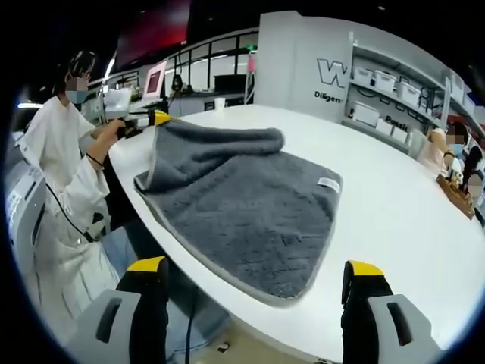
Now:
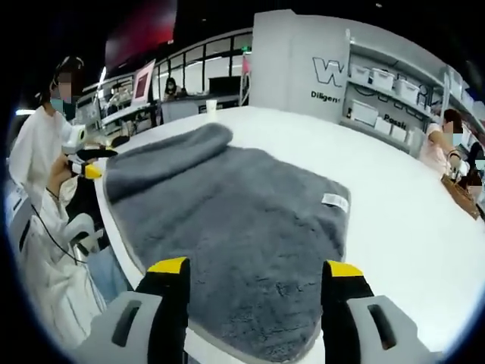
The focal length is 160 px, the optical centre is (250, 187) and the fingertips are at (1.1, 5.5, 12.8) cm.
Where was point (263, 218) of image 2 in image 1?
[270, 191]
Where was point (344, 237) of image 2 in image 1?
[335, 209]
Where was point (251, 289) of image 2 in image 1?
[262, 239]
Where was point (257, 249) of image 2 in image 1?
[266, 211]
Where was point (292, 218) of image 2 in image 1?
[293, 193]
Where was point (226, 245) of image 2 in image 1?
[242, 208]
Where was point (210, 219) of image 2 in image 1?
[228, 191]
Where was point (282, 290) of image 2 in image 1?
[285, 240]
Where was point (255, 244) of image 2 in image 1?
[265, 208]
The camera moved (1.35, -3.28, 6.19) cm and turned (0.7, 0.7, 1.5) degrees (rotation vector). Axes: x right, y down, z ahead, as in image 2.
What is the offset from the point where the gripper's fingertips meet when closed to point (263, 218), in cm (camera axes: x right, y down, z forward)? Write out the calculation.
Same point in image 1: (270, 191)
Lens distortion: small
Without the rotation = (270, 191) rotated by (-0.7, -0.7, -1.5) degrees = (268, 192)
Disparity in y = 192 - 218 = -26 px
Pixels from centre = 192 - 187 = 5 px
Depth = (focal length * move down - pixels from centre * move ahead) / disparity = (160 * (-3.28) - 5 * 6.19) / (-26) = (-524.8 - 30.95) / (-26) = -555.75 / (-26) = 21.4 cm
Right of the camera = (x - centre x) * depth / focal length = (263 - 250) * 21.4 / 160 = 1.7 cm
Down from the camera = (y - centre y) * depth / focal length = (218 - 187) * 21.4 / 160 = 4.1 cm
From the fingertips = (right, down, depth) - fingertips = (1.7, 4.1, 21.4) - (1.1, 5.5, 12.8) = (0.6, -1.4, 8.6) cm
Between the fingers? no
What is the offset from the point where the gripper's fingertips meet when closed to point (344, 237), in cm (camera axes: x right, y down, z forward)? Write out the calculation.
Same point in image 1: (335, 209)
Lens distortion: too large to triangulate
Depth by eye ~ 18.6 cm
Right of the camera ~ 13.0 cm
Down from the camera ~ 6.8 cm
From the fingertips = (right, down, depth) - fingertips = (13.0, 6.8, 18.6) - (1.1, 5.5, 12.8) = (11.9, 1.3, 5.8) cm
Between the fingers? no
